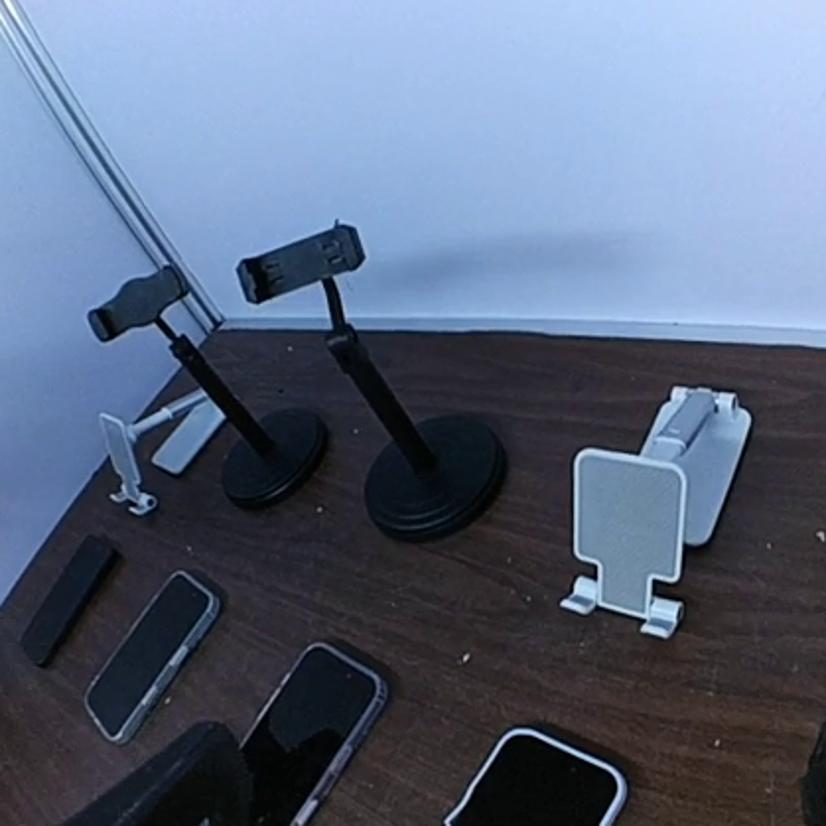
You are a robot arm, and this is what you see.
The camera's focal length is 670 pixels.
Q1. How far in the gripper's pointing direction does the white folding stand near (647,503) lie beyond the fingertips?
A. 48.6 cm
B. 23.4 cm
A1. B

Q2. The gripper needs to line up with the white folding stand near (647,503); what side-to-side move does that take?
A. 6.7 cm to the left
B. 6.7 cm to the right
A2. B

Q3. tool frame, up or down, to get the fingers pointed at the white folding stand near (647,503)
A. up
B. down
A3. B

